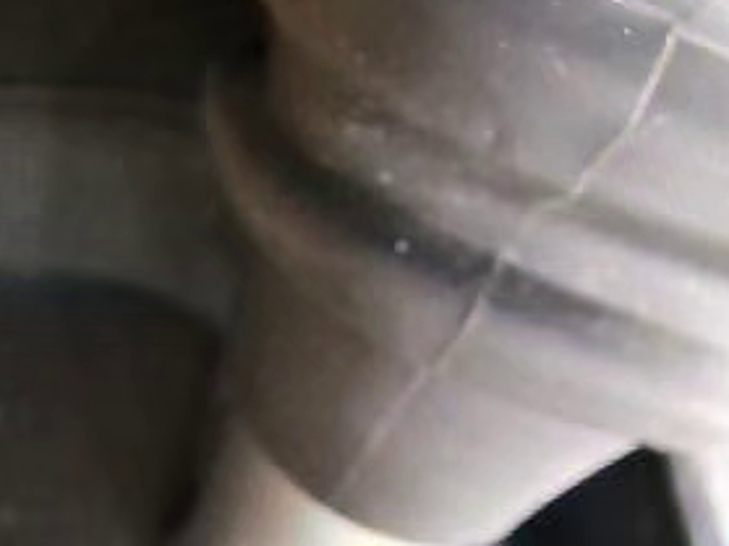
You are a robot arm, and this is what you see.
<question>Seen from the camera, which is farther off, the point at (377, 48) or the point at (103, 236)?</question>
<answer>The point at (103, 236)</answer>
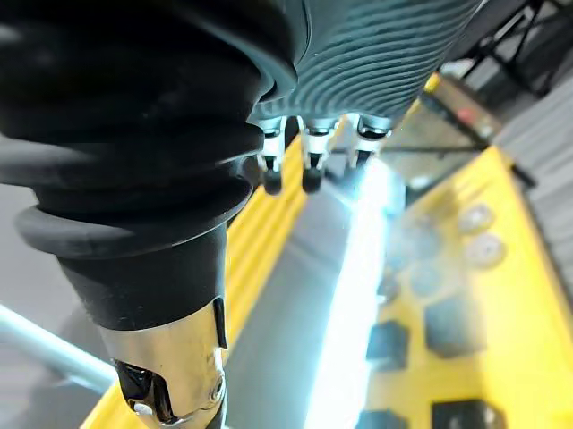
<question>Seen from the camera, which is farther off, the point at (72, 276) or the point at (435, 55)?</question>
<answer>The point at (435, 55)</answer>
